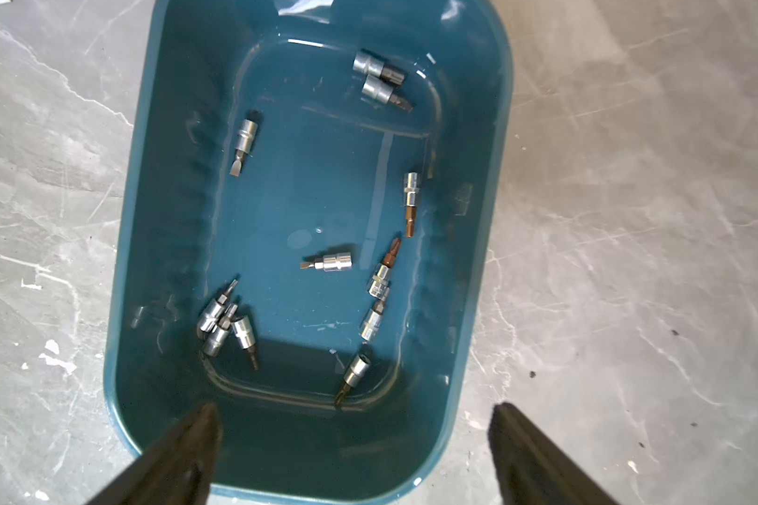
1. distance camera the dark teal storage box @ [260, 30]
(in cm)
18.8 cm.
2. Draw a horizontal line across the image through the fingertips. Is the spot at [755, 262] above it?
Yes.
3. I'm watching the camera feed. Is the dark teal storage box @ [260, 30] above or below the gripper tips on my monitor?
Above.
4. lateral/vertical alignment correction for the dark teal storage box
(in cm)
Left by 5.5 cm, up by 10.7 cm.
